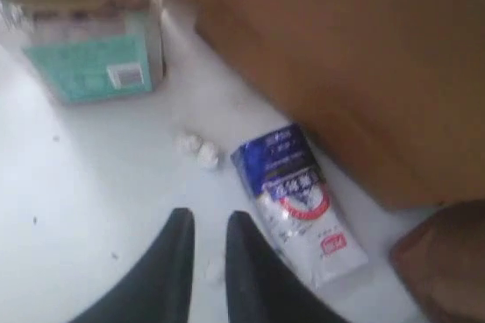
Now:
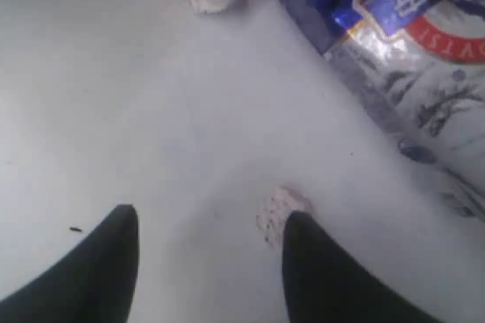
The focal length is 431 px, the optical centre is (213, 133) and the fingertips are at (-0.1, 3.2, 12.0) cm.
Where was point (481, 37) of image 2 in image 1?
[303, 211]
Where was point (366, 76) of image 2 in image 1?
[264, 214]
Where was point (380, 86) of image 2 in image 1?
[268, 219]
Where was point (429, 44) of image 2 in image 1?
[285, 208]
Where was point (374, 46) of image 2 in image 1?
[268, 204]
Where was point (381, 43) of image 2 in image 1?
[270, 203]
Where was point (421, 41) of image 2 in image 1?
[283, 207]
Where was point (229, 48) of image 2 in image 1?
[211, 186]
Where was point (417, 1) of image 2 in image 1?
[283, 192]
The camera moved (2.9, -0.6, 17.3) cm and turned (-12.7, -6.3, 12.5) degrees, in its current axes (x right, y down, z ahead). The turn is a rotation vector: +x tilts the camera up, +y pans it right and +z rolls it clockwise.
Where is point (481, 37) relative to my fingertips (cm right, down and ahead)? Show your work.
In image 1: (303, 211)
Lens distortion: small
Corrected for the turn = (303, 211) rotated by (12.7, 6.3, -12.5) degrees = (357, 89)
Parallax in x = 357 - 481 = -124 px
Pixels from centre = 357 - 213 = 144 px
Depth = (focal length * move right - pixels from centre * move ahead) / parallax = (431 * 2.9 - 144 * 17.3) / (-124) = (1249.9 - 2491.2) / (-124) = -1241.3 / (-124) = 10.0 cm
Right of the camera = (x - centre x) * depth / focal length = (481 - 213) * 10.0 / 431 = 6.2 cm
Down from the camera = (y - centre y) * depth / focal length = (37 - 133) * 10.0 / 431 = -2.2 cm
Offset = (right, down, depth) - fingertips = (6.2, -2.2, 10.0) - (-0.1, 3.2, 12.0) = (6.3, -5.4, -2.0) cm
Between the fingers? no
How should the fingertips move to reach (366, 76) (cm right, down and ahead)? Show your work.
In image 1: (264, 214)
Lens distortion: small
Corrected for the turn = (264, 214) rotated by (12.7, 6.3, -12.5) degrees = (318, 101)
Parallax in x = 318 - 366 = -48 px
Pixels from centre = 318 - 213 = 105 px
Depth = (focal length * move right - pixels from centre * move ahead) / parallax = (431 * 2.9 - 105 * 17.3) / (-48) = (1249.9 - 1816.5) / (-48) = -566.6 / (-48) = 11.8 cm
Right of the camera = (x - centre x) * depth / focal length = (366 - 213) * 11.8 / 431 = 4.2 cm
Down from the camera = (y - centre y) * depth / focal length = (76 - 133) * 11.8 / 431 = -1.6 cm
Offset = (right, down, depth) - fingertips = (4.2, -1.6, 11.8) - (-0.1, 3.2, 12.0) = (4.3, -4.8, -0.2) cm
Between the fingers? no
